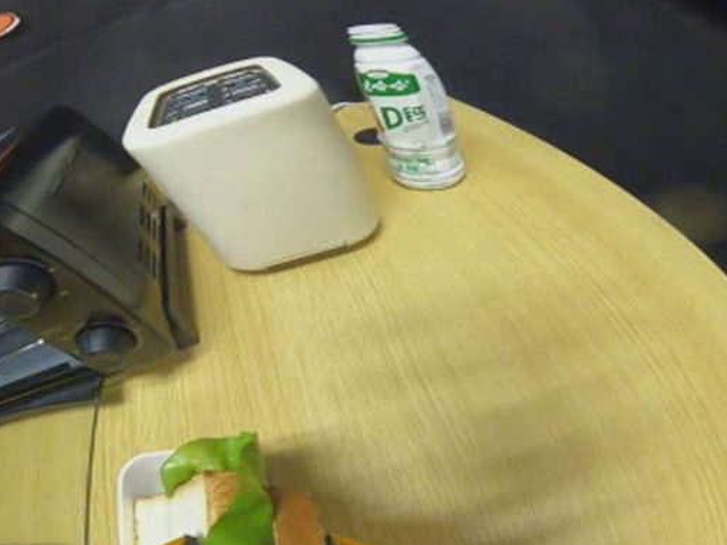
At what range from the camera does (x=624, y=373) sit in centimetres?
24.7

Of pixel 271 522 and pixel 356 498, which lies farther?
pixel 356 498

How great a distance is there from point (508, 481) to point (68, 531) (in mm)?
286

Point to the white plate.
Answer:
[144,488]

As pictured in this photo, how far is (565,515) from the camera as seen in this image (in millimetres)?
194

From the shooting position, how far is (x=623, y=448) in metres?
0.214

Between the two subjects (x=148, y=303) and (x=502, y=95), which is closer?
(x=148, y=303)

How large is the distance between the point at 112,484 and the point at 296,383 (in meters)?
0.148

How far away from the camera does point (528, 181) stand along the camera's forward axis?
38.3 cm

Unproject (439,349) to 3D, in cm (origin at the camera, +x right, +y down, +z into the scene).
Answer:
(4.7, 5.2, 28.3)

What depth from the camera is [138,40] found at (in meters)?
0.546

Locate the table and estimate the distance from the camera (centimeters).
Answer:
(479, 380), 26.2 centimeters

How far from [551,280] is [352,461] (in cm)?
18.9

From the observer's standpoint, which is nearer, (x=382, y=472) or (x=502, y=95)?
(x=382, y=472)

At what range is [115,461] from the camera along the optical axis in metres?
0.259

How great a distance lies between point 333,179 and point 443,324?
0.413ft

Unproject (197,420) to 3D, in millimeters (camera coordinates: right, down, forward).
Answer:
(-107, 108, 275)

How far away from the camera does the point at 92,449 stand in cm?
26.8

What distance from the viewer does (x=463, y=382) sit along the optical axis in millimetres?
263
